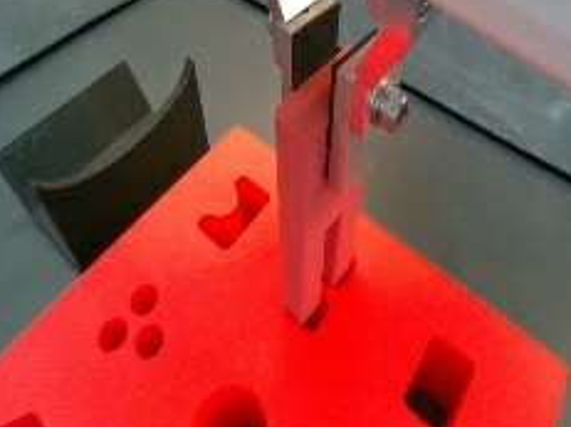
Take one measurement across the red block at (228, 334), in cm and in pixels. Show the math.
Real size ≈ 25.5 cm
Endpoints: (25, 334), (522, 334)
Size in pixels = 522 - 25 = 497 px
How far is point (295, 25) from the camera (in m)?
0.126
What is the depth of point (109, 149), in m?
0.332
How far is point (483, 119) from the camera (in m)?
0.349
